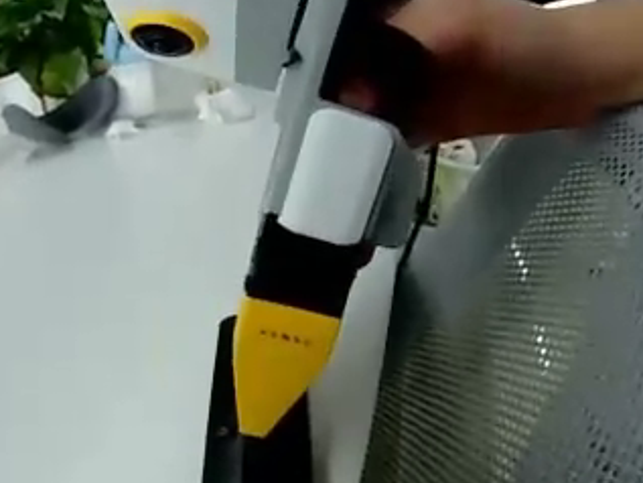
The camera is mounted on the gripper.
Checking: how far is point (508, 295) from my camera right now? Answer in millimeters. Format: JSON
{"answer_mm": 161}

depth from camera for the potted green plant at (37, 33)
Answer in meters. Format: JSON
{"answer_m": 0.475}

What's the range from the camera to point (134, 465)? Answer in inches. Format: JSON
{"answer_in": 5.2}

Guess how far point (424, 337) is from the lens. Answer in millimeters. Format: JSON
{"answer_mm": 200}

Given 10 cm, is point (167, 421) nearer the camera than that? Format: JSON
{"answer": false}

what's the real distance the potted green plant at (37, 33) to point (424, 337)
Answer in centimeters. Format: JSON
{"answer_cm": 63.8}

